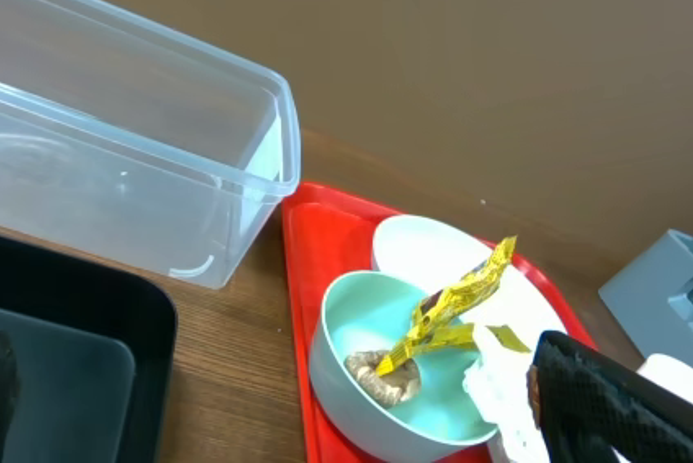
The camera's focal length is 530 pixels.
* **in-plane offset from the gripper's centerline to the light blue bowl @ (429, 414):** 9.1 cm right, 20.1 cm down
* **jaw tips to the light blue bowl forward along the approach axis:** 15.1 cm
